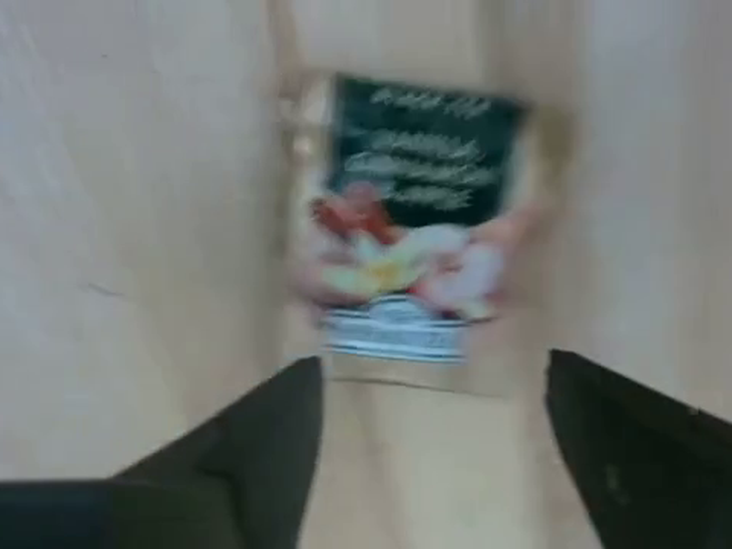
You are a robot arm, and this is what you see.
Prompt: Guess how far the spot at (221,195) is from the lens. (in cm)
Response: 11.9 cm

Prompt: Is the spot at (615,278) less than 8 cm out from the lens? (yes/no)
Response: no

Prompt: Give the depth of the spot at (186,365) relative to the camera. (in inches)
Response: 5.3 in

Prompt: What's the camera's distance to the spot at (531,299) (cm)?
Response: 13.1 cm

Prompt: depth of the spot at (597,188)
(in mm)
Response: 120 mm

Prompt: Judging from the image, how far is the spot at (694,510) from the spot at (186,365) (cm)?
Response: 11.8 cm

